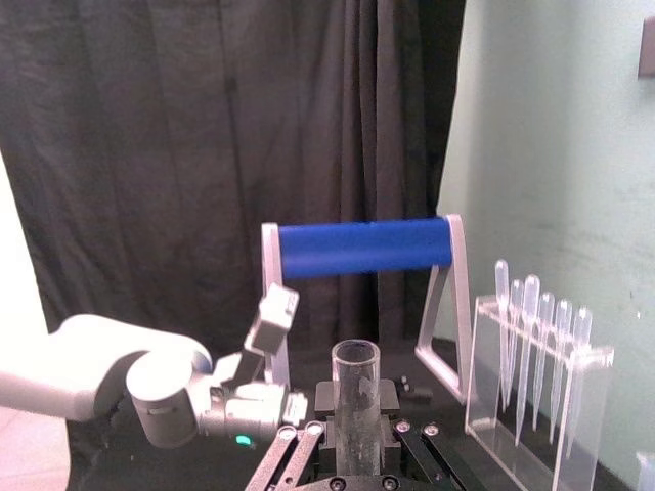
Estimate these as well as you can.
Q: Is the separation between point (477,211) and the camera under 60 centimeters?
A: no
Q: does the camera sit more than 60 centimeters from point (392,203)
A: yes
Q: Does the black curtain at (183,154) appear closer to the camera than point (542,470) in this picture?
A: no
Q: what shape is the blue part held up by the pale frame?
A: it's a long cylinder lying sideways.
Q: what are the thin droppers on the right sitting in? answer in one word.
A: rack
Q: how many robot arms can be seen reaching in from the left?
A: there is one robot arm.
